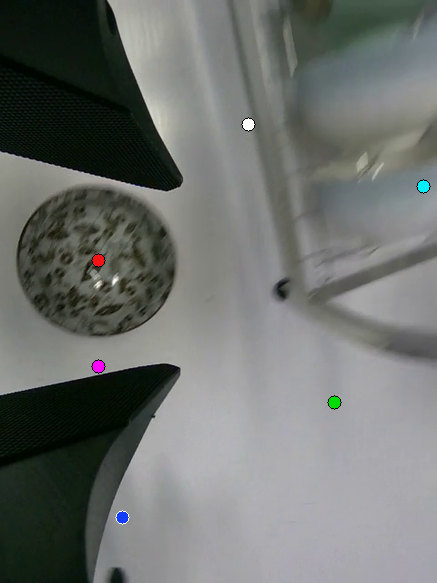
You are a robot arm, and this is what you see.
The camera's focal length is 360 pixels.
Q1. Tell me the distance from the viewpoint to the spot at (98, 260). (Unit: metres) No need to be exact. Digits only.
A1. 0.31

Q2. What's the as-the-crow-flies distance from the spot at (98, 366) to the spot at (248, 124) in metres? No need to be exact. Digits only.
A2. 0.27

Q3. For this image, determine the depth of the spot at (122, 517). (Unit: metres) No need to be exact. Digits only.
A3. 0.40

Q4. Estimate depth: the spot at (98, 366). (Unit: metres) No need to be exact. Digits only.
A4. 0.35

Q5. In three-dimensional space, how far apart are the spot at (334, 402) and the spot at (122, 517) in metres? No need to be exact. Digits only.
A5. 0.28

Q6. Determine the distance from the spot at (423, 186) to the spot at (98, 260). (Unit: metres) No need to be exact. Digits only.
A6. 0.25

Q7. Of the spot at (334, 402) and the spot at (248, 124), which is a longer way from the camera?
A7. spot at (334, 402)

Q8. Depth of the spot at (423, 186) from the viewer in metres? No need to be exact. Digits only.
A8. 0.23

